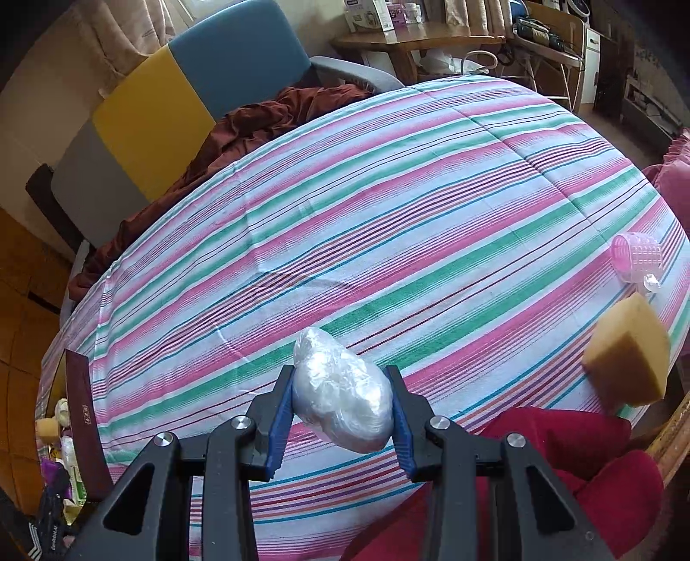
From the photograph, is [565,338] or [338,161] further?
[338,161]

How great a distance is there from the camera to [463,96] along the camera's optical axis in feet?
1.023

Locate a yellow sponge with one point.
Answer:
[628, 356]

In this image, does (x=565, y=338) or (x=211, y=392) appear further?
(x=211, y=392)

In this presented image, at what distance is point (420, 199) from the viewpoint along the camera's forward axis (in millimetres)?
244

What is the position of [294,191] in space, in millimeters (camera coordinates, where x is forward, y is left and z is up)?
(302, 55, 134)

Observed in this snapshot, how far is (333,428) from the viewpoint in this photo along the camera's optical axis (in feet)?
0.305

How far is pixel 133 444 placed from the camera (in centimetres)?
22.0

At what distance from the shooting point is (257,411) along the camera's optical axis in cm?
8.3

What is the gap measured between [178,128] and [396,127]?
0.802m

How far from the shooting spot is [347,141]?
0.322 m

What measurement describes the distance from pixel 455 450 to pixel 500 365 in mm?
129

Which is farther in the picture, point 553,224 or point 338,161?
point 338,161

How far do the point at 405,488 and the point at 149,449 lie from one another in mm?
158

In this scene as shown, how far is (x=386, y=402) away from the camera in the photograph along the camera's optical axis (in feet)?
0.308

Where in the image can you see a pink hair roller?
[636,257]

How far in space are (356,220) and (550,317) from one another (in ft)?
0.653

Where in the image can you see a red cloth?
(561, 453)

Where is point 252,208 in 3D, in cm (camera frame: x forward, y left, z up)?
(31.4, 11.2, 12.0)

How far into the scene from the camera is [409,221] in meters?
0.236
